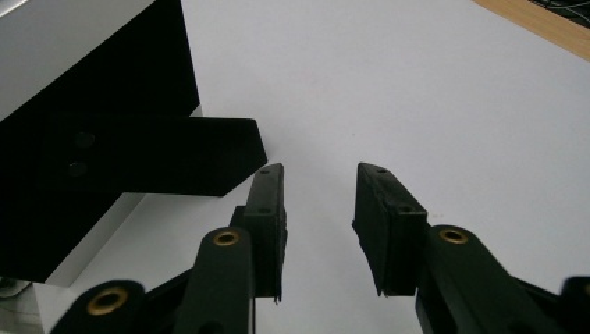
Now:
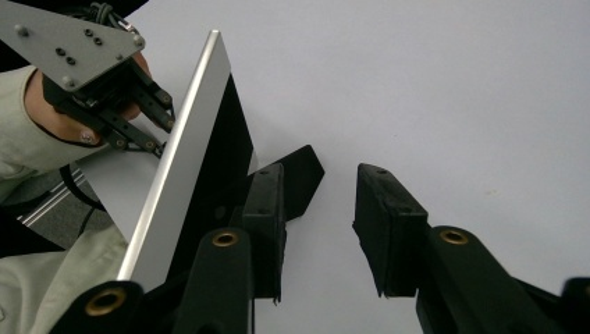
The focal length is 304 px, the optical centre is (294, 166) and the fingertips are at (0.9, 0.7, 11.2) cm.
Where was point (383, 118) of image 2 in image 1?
[346, 114]
